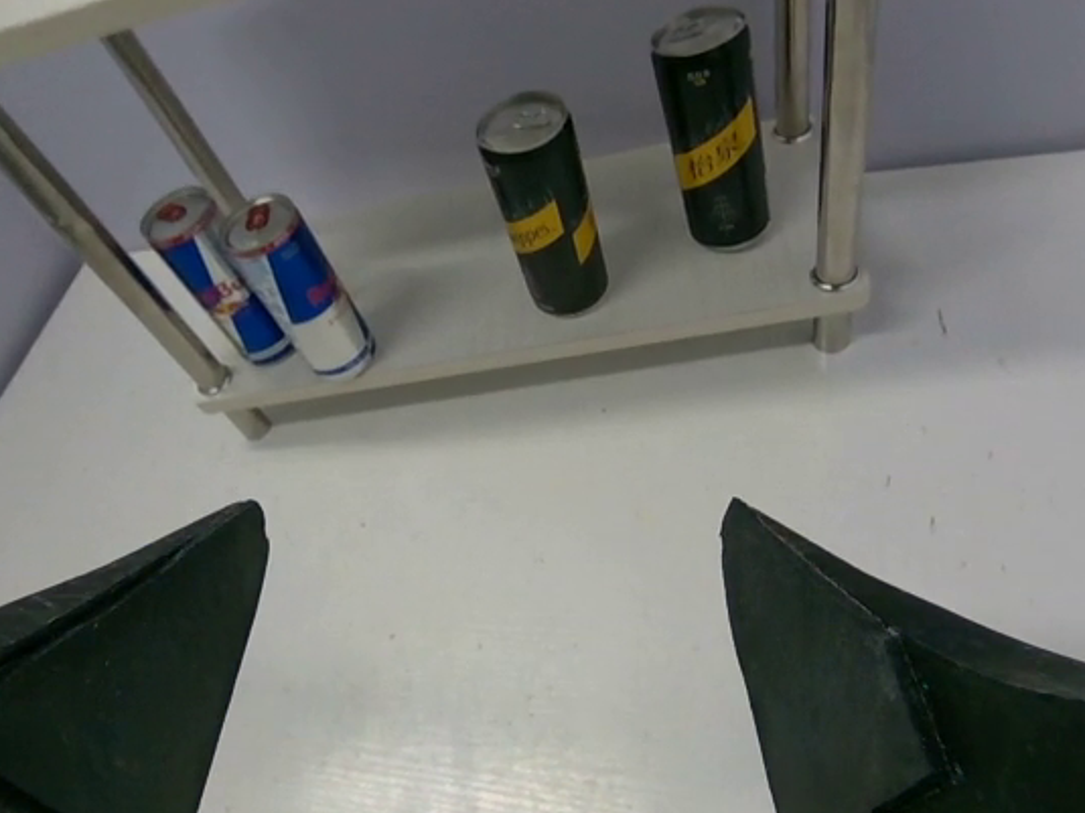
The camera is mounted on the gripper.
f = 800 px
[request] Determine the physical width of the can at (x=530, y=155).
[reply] About 5.2 centimetres
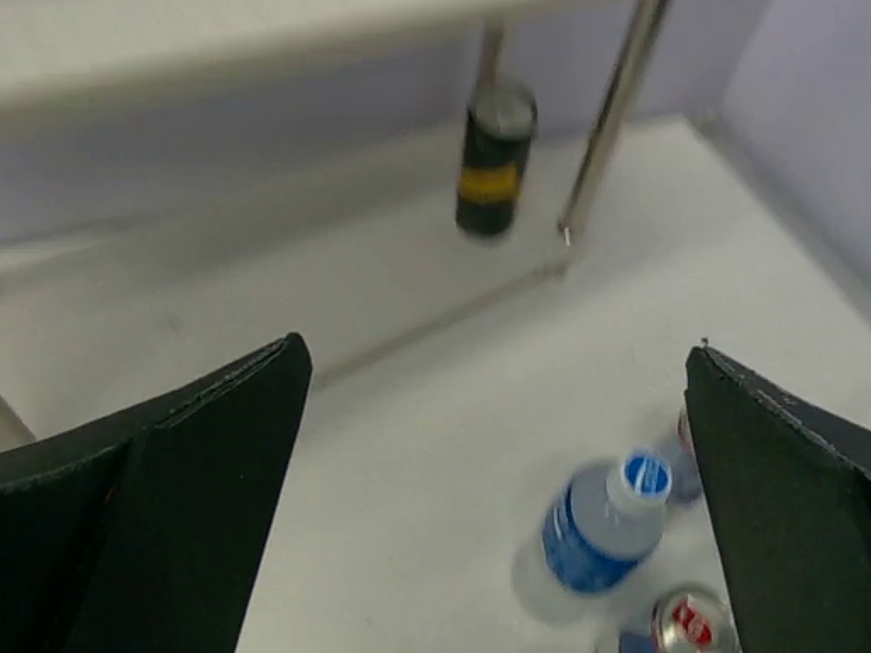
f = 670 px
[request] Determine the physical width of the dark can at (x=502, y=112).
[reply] About 5.0 centimetres
